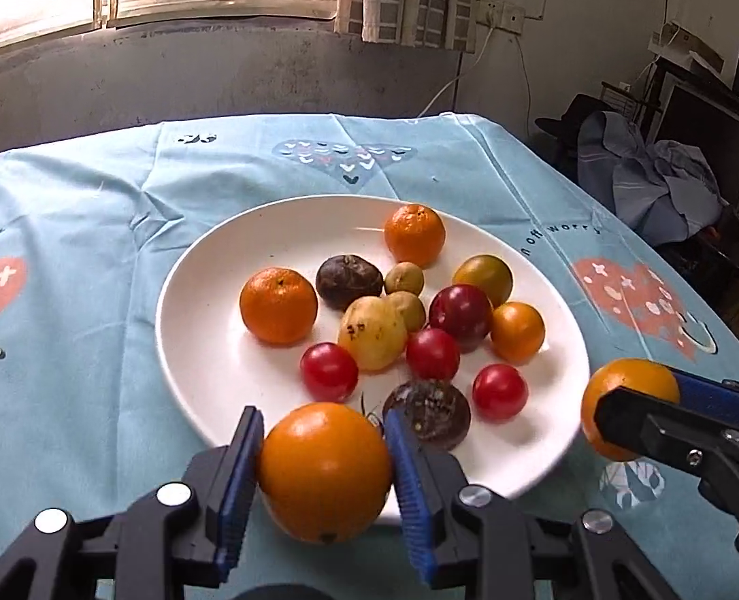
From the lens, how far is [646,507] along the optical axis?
0.18 m

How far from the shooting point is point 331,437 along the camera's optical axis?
9.8 centimetres

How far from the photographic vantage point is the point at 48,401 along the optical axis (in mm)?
172

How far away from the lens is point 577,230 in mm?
396

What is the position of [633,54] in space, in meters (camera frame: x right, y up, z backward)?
(0.979, 0.874, -1.085)

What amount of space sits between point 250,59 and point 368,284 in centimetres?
85.8

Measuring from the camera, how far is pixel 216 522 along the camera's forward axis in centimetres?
6.9

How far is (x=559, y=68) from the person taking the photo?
110.2 cm

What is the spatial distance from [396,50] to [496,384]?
100.3 cm

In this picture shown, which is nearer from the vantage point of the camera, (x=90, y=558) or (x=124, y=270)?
(x=90, y=558)

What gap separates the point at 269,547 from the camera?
0.15m

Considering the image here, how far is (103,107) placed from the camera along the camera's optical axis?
764 mm

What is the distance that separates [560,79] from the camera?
3.697 ft

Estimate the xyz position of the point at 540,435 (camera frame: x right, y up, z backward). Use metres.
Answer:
(0.092, -0.070, -0.200)

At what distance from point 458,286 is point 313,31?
899 millimetres

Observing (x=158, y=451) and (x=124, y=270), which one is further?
(x=124, y=270)

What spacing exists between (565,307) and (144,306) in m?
0.28

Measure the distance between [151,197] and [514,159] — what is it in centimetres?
44.0

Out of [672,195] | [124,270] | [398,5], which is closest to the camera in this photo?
[124,270]

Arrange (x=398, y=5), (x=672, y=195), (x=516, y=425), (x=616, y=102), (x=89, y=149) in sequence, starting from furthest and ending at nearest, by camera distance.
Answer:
(x=616, y=102), (x=672, y=195), (x=398, y=5), (x=89, y=149), (x=516, y=425)

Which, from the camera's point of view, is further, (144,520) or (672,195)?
(672,195)

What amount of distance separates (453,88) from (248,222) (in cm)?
97.1

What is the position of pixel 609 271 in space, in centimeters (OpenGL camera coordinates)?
(22.7, 2.8, -34.7)
